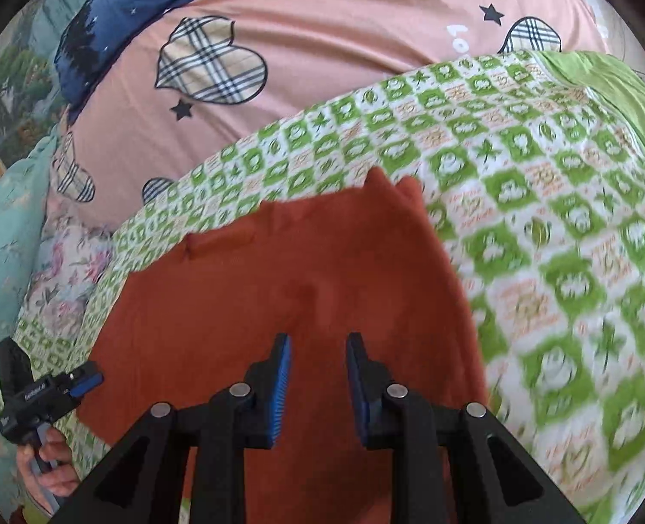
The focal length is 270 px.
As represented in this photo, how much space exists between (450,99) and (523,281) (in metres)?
0.262

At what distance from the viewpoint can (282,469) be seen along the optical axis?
0.114m

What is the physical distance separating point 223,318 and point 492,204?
0.242m

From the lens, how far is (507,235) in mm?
147

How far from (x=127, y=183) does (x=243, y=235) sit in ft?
1.339

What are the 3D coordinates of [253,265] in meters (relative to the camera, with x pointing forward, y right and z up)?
(0.252, -0.067, -0.003)

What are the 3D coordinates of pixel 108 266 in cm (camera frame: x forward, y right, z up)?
(53.6, -57.1, -0.6)

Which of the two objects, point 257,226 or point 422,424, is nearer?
point 422,424

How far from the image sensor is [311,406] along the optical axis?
0.443 feet

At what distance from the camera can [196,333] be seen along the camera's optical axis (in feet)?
0.729

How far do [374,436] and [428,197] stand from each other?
18.8cm

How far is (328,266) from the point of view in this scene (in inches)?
7.91

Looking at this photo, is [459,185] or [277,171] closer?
[459,185]

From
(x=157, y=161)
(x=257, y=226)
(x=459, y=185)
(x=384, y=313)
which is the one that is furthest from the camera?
(x=157, y=161)

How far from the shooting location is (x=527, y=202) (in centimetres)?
15.0

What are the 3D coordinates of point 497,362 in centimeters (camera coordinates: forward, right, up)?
(10.6, 9.0, -5.0)

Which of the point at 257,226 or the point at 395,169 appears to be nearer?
the point at 395,169

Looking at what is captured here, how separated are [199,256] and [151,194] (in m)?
0.318

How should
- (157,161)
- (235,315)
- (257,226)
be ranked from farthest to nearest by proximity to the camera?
(157,161) → (257,226) → (235,315)

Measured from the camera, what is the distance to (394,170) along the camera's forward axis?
0.231 m

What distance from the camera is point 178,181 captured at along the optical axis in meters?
0.450

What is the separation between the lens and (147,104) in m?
0.331

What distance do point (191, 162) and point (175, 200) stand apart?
0.079 m
